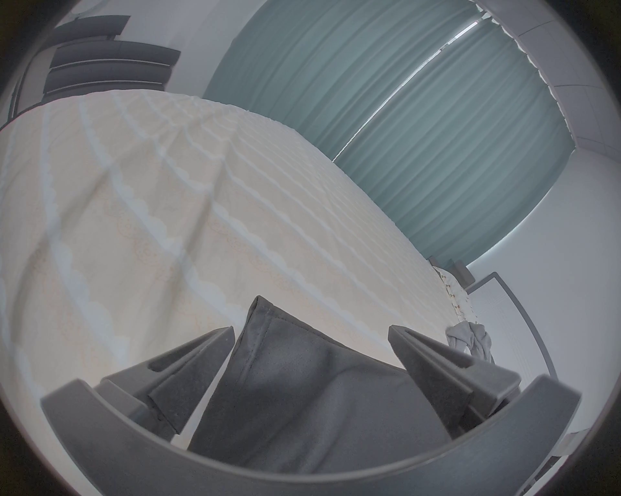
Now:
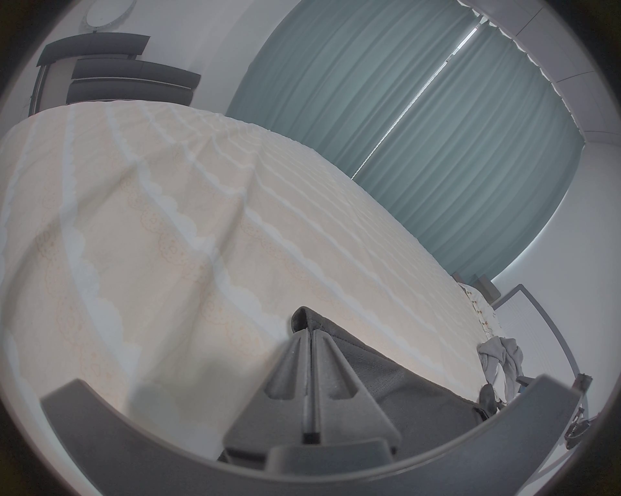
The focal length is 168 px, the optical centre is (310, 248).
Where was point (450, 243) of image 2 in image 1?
[428, 228]
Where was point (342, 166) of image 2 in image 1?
[323, 147]
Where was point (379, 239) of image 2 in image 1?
[351, 225]
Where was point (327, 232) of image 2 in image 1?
[295, 222]
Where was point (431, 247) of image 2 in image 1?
[409, 231]
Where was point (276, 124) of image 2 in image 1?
[258, 101]
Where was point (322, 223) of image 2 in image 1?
[291, 213]
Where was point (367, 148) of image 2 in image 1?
[351, 130]
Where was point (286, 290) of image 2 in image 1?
[248, 282]
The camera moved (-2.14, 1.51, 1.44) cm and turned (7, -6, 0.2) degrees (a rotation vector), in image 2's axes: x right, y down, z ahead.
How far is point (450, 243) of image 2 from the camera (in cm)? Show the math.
Match in image 1: (428, 228)
Lens distortion: too large to triangulate
Depth ~ 119.5 cm
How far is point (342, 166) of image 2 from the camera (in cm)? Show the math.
Match in image 1: (323, 147)
Lens distortion: too large to triangulate
Depth ~ 131.4 cm
